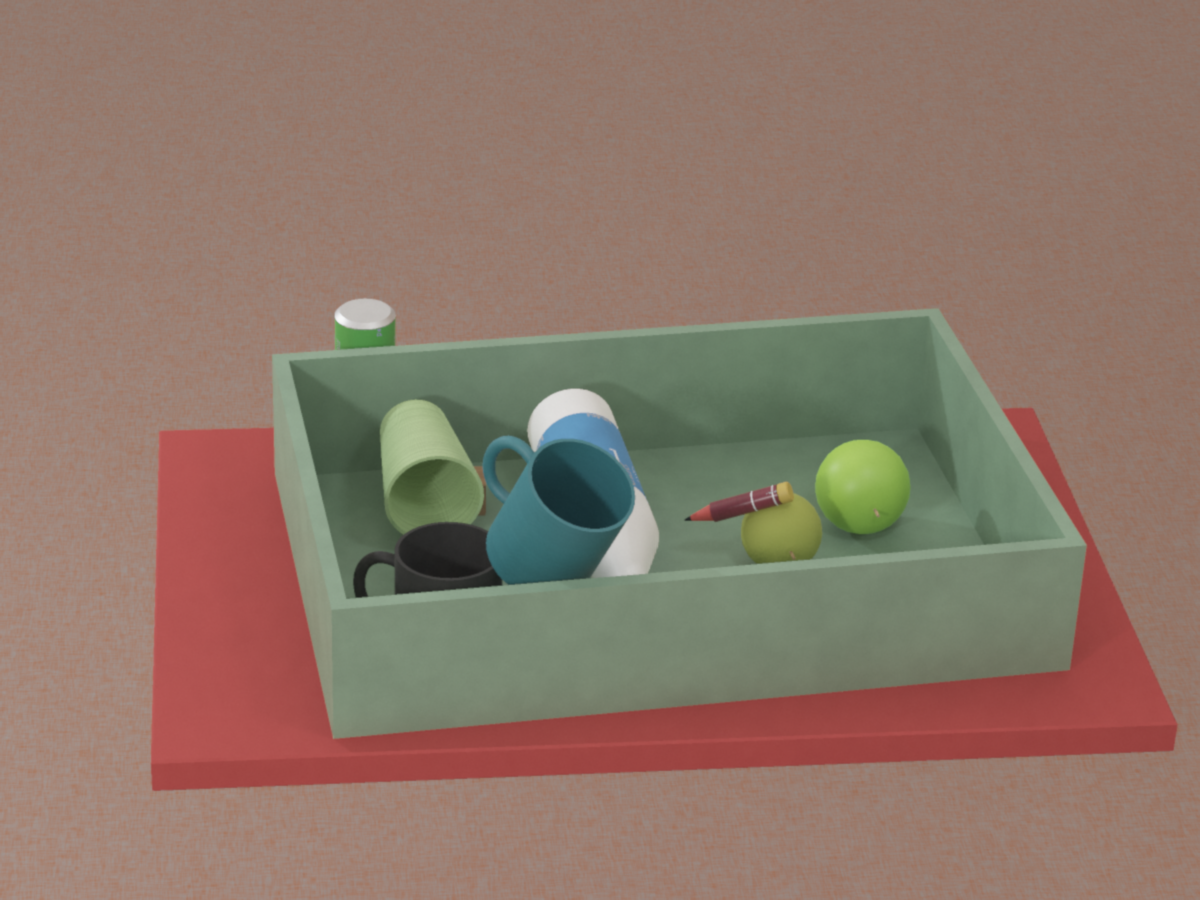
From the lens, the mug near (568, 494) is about 245 centimetres away.
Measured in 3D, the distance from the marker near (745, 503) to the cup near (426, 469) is 29 centimetres.
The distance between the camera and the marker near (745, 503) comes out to 256 centimetres.
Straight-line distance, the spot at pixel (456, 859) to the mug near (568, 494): 102 centimetres.
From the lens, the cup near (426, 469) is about 267 centimetres away.
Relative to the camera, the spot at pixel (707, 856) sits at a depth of 338 centimetres.
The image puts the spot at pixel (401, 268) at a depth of 455 centimetres.
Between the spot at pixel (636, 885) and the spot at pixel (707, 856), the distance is 10 centimetres.
